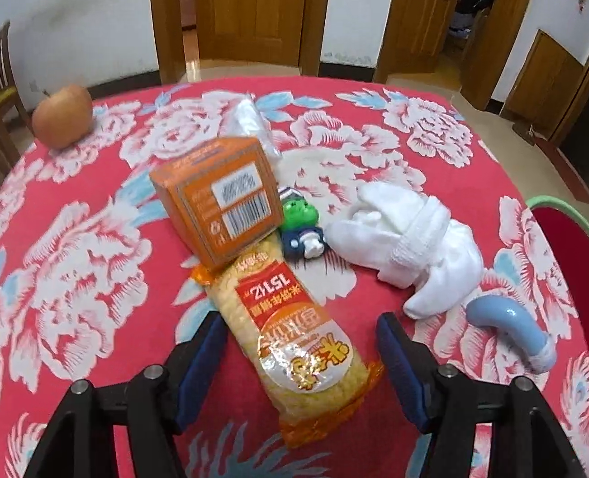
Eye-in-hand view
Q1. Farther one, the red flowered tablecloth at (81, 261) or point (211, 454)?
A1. red flowered tablecloth at (81, 261)

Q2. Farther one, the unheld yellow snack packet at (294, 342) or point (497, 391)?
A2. unheld yellow snack packet at (294, 342)

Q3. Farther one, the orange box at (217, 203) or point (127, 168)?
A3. point (127, 168)

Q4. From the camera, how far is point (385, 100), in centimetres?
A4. 27.4

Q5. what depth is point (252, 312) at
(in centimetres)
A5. 10.8

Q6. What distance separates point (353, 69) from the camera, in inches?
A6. 57.8

